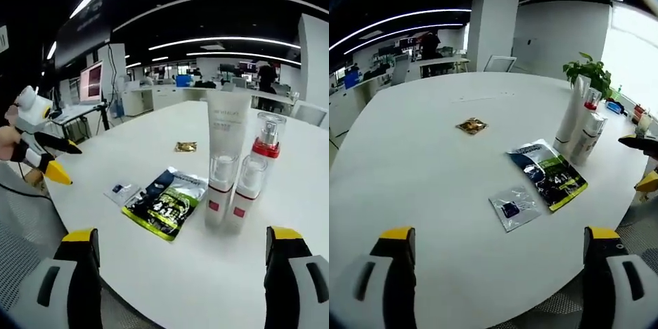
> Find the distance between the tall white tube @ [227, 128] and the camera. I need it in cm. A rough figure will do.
About 18 cm.
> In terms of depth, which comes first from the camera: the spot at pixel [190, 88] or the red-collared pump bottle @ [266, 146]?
The red-collared pump bottle @ [266, 146] is closer to the camera.
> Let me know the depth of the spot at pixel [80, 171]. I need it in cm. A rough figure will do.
I'd say 41 cm.
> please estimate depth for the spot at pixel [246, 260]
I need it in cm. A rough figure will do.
Somewhere near 15 cm.
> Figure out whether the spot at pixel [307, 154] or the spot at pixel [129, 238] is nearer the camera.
The spot at pixel [129, 238] sits closer.
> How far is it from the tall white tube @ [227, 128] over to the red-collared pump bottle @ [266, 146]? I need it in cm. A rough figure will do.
Looks like 6 cm.
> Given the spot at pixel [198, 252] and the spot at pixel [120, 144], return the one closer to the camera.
The spot at pixel [198, 252] is nearer.
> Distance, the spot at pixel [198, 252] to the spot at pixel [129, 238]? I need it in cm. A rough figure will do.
It's about 11 cm.
